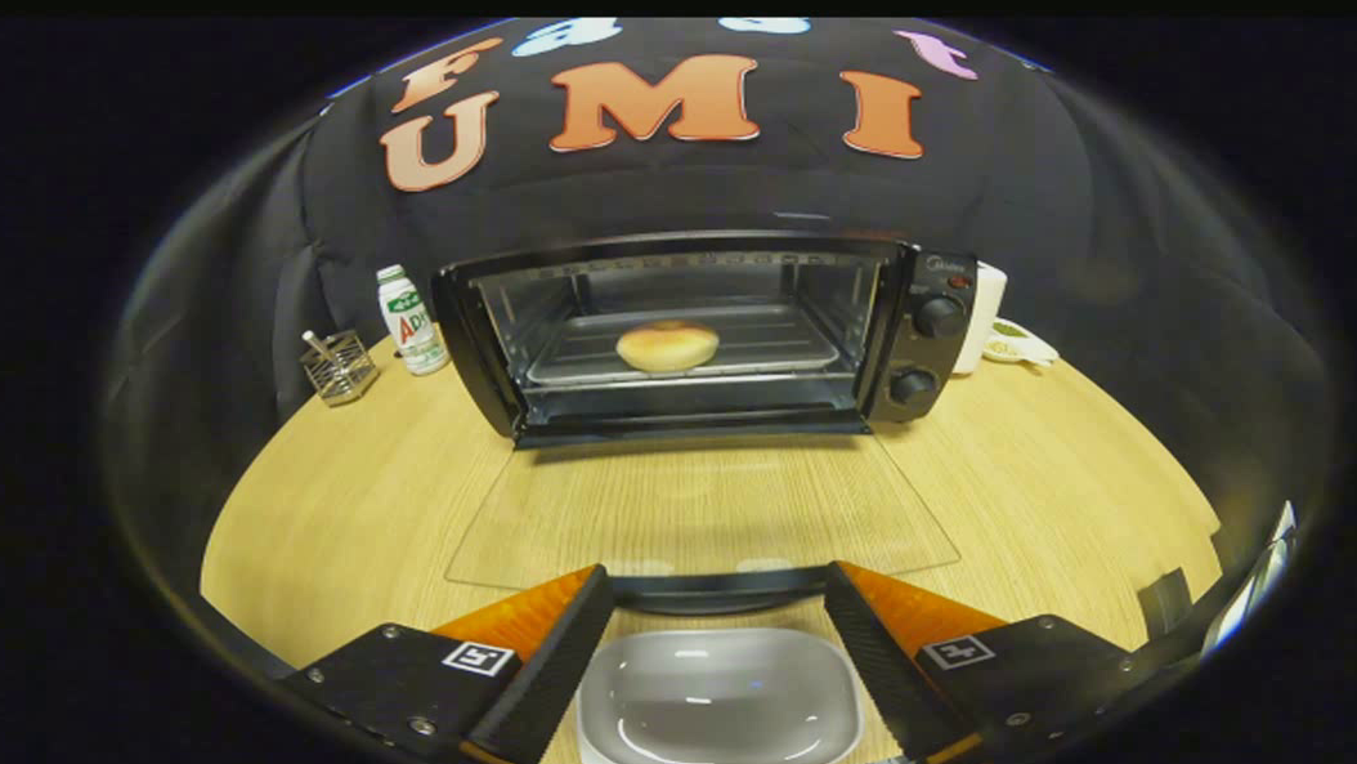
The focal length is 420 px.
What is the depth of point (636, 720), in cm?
16.1
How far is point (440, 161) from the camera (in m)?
0.536
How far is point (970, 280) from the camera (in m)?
0.235
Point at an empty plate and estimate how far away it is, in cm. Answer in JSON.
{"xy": [719, 709], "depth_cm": 16.9}
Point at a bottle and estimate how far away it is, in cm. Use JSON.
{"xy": [412, 322], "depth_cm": 44.8}
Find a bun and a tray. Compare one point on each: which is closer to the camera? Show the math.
Bun: at (667, 345), depth ≈ 29.4 cm
Tray: at (783, 342), depth ≈ 35.3 cm
Compare the depths: 29.4 < 35.3
Closer: bun
